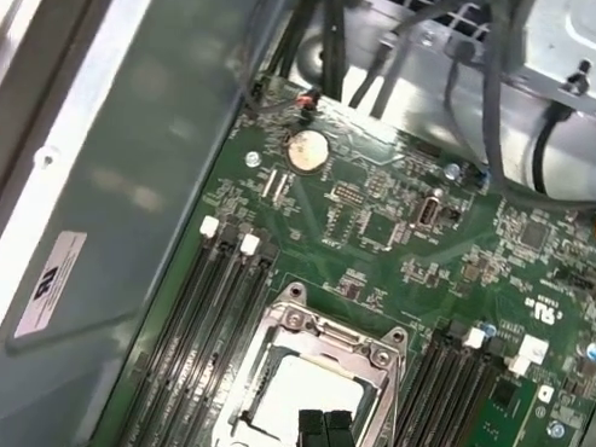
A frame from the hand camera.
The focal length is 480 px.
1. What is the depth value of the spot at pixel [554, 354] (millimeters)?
239 mm.
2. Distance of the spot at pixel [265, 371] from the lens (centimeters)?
22.9 cm.
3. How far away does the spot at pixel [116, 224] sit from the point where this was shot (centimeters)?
15.5 cm.
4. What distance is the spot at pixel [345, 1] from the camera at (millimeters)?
265 mm.
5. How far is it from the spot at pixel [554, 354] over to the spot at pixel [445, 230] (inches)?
3.3 in.
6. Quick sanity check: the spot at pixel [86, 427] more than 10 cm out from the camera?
Yes.
